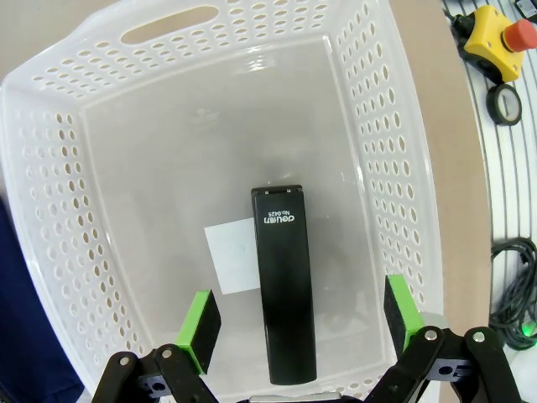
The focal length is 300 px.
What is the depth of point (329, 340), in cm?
21.7
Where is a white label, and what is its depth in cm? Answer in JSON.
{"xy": [228, 256], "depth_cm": 20.5}
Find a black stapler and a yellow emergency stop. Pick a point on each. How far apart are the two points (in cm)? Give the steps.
Black stapler: pixel (284, 286), depth ≈ 16.1 cm
Yellow emergency stop: pixel (497, 32), depth ≈ 25.0 cm
Difference across the image ≈ 37.0 cm
Depth difference = 25.0 - 16.1 = 8.9 cm
Straight-line distance = sqrt(difference across the image^2 + depth difference^2) = sqrt(37.0^2 + 8.9^2) = 38.1 cm
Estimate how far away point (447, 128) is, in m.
0.195
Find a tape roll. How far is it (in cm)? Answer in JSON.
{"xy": [505, 102], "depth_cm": 29.9}
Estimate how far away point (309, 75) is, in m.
0.187
